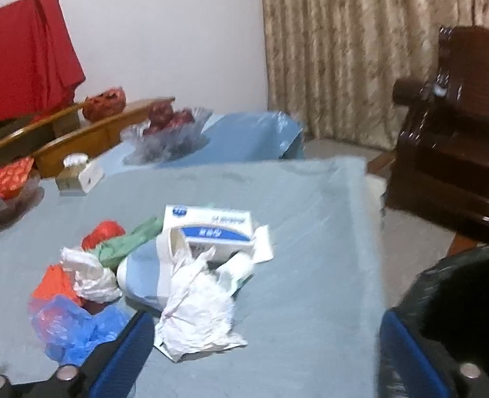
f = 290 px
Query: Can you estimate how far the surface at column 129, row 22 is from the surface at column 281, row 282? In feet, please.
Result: Somewhere around 6.5 feet.
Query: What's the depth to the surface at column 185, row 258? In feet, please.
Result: Estimated at 0.9 feet.
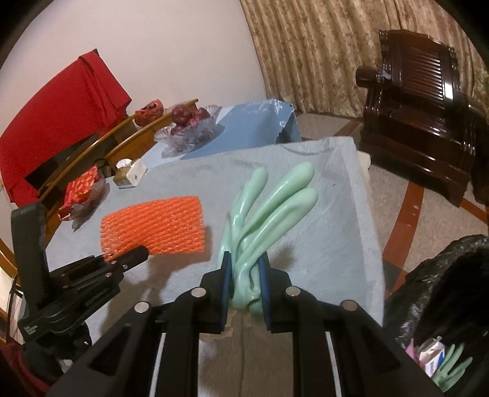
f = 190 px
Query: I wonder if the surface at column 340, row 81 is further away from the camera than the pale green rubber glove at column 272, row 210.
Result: Yes.
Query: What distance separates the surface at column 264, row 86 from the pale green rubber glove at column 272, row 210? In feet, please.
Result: 8.5 feet
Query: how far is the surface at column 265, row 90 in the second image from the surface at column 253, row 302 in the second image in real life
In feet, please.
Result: Roughly 8.7 feet.
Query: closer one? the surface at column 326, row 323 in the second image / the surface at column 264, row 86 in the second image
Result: The surface at column 326, row 323 in the second image is nearer the lens.
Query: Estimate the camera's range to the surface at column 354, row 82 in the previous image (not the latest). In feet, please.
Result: It's roughly 6.5 feet from the lens.
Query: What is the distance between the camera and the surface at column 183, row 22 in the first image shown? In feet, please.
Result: Around 6.1 feet.
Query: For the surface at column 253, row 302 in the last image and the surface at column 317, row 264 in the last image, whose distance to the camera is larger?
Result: I think the surface at column 317, row 264 in the last image.
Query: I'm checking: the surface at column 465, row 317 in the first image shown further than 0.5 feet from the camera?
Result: Yes.
